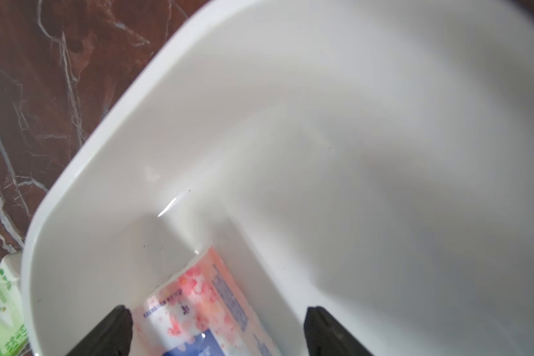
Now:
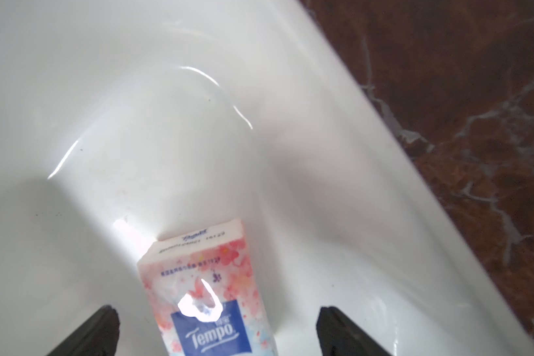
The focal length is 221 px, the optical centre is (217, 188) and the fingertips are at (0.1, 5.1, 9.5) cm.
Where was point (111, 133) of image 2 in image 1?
[219, 177]
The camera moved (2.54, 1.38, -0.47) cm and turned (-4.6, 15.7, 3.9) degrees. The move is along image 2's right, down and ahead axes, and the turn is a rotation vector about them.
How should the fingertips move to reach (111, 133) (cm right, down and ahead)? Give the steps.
Same point in image 1: (219, 177)
Lens distortion: small
Without the rotation = (219, 177) rotated by (4.6, -15.7, -3.9) degrees = (155, 160)
Disparity in x = 155 - 111 = 44 px
Pixels from centre = 155 - 217 = -62 px
Depth = (focal length * move right - pixels from centre * move ahead) / disparity = (221 * 2.54 - (-62) * (-0.47)) / 44 = (561.34 - 29.14) / 44 = 532.2 / 44 = 12.1 cm
Right of the camera ~ -5.8 cm
Down from the camera ~ -2.8 cm
Offset = (right, down, depth) - fingertips = (-5.8, -2.8, 12.1) - (0.1, 5.1, 9.5) = (-5.9, -7.9, 2.6) cm
Would the fingertips close on that exact spot? no
